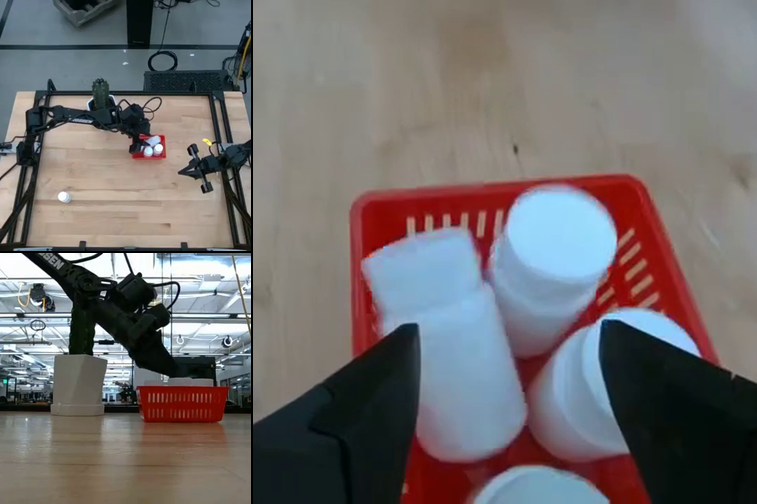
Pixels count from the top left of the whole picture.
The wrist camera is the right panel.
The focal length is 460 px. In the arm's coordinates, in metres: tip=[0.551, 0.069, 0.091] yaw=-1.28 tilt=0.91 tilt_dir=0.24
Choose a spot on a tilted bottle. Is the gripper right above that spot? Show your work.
Tilted bottle: at (449, 347)
Spot straight below the gripper: (495, 366)
Offset right in the picture ≈ -0.013 m
Offset up in the picture ≈ 0.003 m
Picture right, in the arm's axes = (cos(yaw), sin(yaw)) = (cos(-1.28), sin(-1.28)) = (0.287, -0.958)
Picture up, in the arm's axes = (-sin(yaw), cos(yaw)) = (0.958, 0.287)
Move = offset right × picture right + offset up × picture up = -0.013 × (0.287, -0.958) + 0.003 × (0.958, 0.287) = (-0.001, 0.013) m
Goal = tip + move = (0.551, 0.069) + (-0.001, 0.013) = (0.550, 0.082) m
Distance to move = √((-0.001)² + 0.013²) = 0.013 m
Lined up (within 0.02 m)? 0.013 < 0.02, so yes
